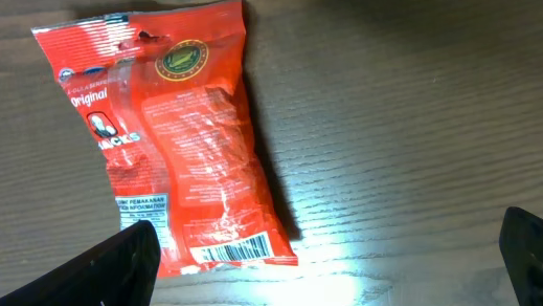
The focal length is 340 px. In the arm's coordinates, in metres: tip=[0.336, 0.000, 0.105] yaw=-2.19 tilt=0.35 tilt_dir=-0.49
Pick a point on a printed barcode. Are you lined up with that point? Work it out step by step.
Printed barcode: at (248, 248)
Where the gripper would land: (330, 160)
Error right in the picture: about -0.046 m
Error up in the picture: about -0.047 m
Picture right, in the arm's axes = (cos(yaw), sin(yaw)) = (cos(-2.19), sin(-2.19)) = (-0.580, -0.814)
Picture up, in the arm's axes = (-sin(yaw), cos(yaw)) = (0.814, -0.580)
Move = error right * picture right + error up * picture up = -0.046 * (-0.580, -0.814) + (-0.047) * (0.814, -0.580) = (-0.012, 0.065) m
Goal = tip + move = (0.336, 0.000) + (-0.012, 0.065) = (0.324, 0.065) m
Length of the move = sqrt((-0.012)^2 + 0.065^2) = 0.066 m
Lined up (within 0.02 m)? 0.066 >= 0.02, so no
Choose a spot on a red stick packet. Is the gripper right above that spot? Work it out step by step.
Red stick packet: at (149, 65)
Where the gripper would land: (330, 160)
Error right in the picture: about -0.098 m
Error up in the picture: about 0.055 m
Picture right, in the arm's axes = (cos(yaw), sin(yaw)) = (cos(-2.19), sin(-2.19)) = (-0.580, -0.814)
Picture up, in the arm's axes = (-sin(yaw), cos(yaw)) = (0.814, -0.580)
Move = error right * picture right + error up * picture up = -0.098 * (-0.580, -0.814) + 0.055 * (0.814, -0.580) = (0.102, 0.048) m
Goal = tip + move = (0.336, 0.000) + (0.102, 0.048) = (0.438, 0.048) m
Length of the move = sqrt(0.102^2 + 0.048^2) = 0.113 m
Lined up (within 0.02 m)? 0.113 >= 0.02, so no
